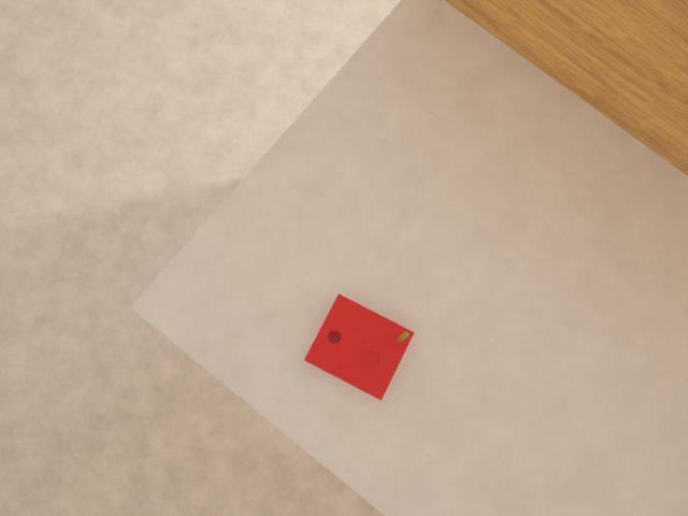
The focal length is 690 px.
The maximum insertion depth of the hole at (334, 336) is 0.5 inches.
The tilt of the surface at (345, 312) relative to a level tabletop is 0°.
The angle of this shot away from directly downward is 13°.
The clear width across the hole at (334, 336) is 0.8 inches.
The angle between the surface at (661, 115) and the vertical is 0°.
